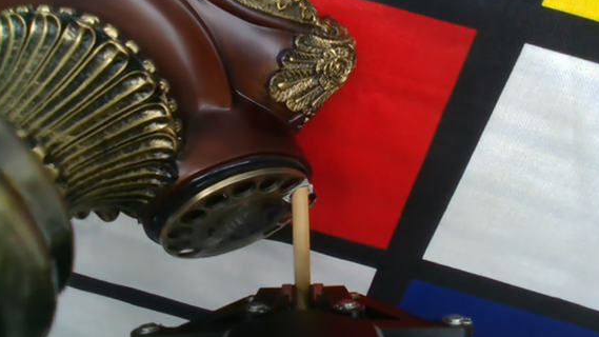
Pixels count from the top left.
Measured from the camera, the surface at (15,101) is 172 millimeters away.
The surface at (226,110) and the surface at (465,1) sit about 139 millimeters from each other.
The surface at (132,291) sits 421 millimeters from the camera.
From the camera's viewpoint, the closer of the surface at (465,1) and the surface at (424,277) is the surface at (465,1).
